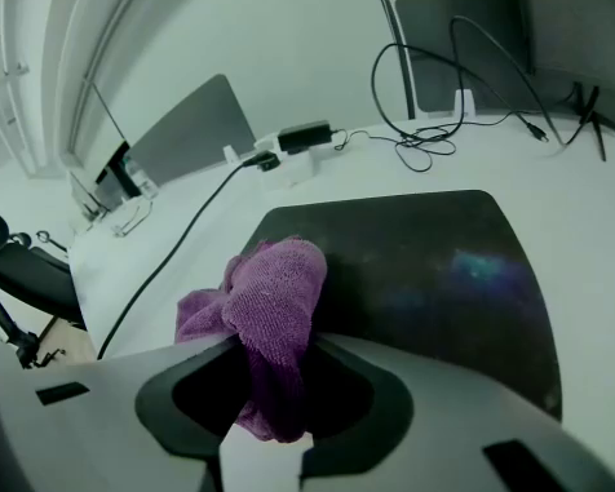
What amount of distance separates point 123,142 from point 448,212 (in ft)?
6.084

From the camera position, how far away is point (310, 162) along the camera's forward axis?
29.7 centimetres

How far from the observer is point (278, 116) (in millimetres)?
673

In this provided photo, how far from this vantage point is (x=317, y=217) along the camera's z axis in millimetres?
215

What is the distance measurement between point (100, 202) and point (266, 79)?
1.624 metres

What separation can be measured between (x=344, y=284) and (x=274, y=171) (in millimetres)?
224

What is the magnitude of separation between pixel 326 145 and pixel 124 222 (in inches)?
32.04

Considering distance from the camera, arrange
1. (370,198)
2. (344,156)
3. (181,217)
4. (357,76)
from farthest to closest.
(357,76)
(181,217)
(344,156)
(370,198)

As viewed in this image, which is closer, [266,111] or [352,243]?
[352,243]

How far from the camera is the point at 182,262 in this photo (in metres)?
0.240

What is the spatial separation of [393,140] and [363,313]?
1.041 ft

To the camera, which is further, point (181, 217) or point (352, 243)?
point (181, 217)

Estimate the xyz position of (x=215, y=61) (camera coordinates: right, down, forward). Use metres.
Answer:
(-0.340, -0.733, 0.522)

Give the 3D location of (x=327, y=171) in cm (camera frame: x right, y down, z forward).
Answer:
(3.4, -12.0, 30.2)

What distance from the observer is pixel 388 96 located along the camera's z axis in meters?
0.528

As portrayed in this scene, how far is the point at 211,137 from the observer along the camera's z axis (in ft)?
1.694

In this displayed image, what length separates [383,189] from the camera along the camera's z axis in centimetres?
22.4

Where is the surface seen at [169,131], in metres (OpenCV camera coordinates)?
(-0.484, -0.413, 0.522)

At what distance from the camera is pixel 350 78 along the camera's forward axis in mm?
513

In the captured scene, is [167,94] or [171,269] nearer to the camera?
[171,269]

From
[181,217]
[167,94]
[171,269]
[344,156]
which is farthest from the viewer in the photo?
[167,94]

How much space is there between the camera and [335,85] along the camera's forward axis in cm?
54.3

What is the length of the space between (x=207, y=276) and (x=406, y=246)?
20.3 cm
